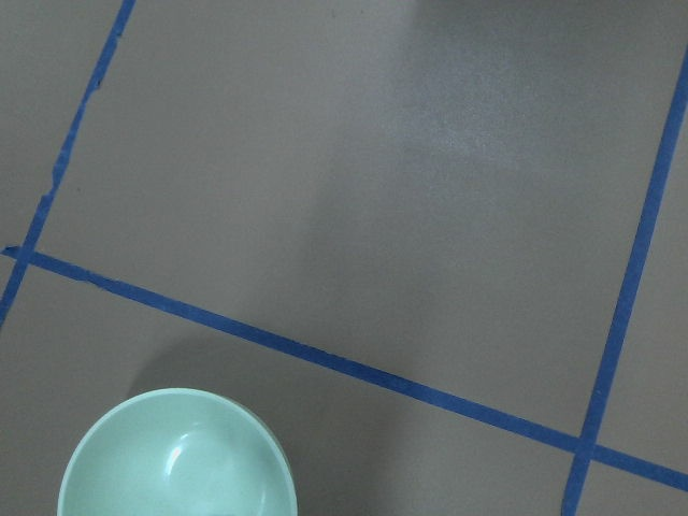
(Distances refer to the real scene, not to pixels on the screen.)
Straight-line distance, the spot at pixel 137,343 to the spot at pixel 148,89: 18.2 centimeters.
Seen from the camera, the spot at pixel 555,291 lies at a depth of 31.7 centimeters.
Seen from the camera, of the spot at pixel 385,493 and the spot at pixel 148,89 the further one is the spot at pixel 148,89.
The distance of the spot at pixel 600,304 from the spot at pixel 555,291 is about 2.9 centimeters.
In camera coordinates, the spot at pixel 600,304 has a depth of 31.4 centimeters.
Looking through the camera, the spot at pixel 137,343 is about 33.6 centimeters away.
